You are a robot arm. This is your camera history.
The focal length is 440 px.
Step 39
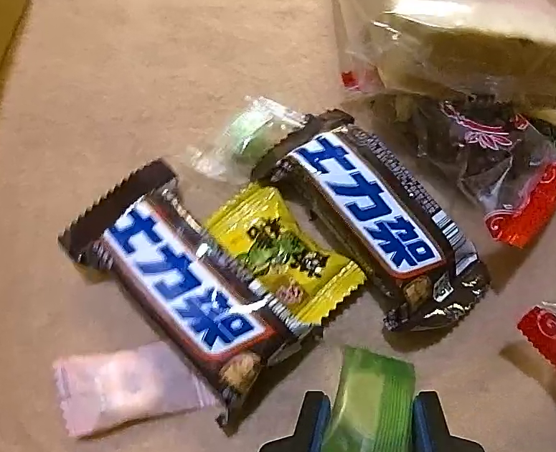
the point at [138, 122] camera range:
15.3 cm
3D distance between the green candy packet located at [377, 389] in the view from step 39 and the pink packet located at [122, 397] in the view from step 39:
7.2 cm
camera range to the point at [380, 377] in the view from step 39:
11.4 cm
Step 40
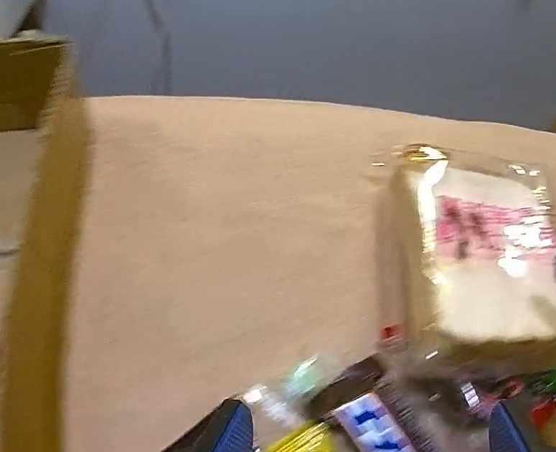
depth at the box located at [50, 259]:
16.4 cm
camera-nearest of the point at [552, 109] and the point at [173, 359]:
the point at [173, 359]
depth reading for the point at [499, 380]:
16.3 cm
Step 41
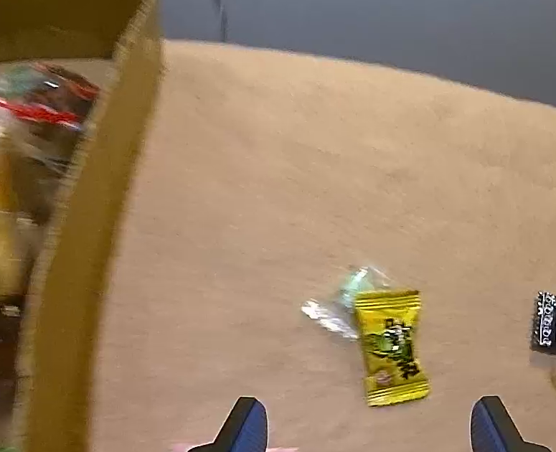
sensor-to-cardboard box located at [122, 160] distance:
19.0 cm
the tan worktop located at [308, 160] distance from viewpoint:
21.9 cm
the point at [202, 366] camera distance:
17.0 cm
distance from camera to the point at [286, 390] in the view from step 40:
17.7 cm
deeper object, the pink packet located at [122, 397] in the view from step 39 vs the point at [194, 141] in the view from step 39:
the point at [194, 141] in the view from step 39
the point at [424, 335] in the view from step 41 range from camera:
18.2 cm
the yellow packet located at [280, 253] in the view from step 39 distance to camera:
13.1 cm
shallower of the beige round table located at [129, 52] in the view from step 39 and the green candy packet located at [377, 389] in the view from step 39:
the green candy packet
